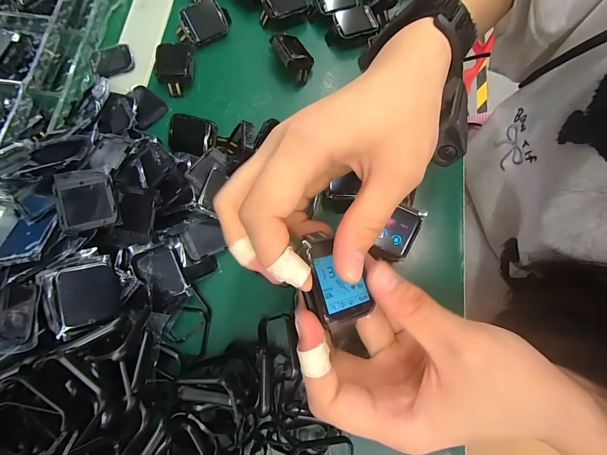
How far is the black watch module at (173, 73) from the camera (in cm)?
28.6
